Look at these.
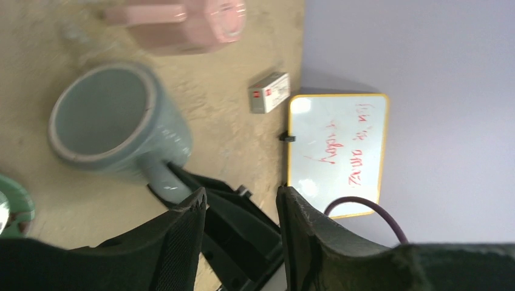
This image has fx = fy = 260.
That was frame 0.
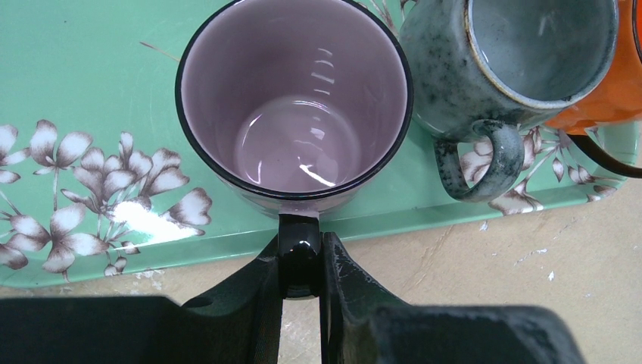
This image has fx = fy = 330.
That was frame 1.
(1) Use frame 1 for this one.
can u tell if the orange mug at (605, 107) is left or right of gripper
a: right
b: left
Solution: a
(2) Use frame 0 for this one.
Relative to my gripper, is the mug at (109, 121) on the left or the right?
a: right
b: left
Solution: b
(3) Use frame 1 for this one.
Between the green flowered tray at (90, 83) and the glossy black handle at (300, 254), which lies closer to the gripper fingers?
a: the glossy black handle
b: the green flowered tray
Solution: a
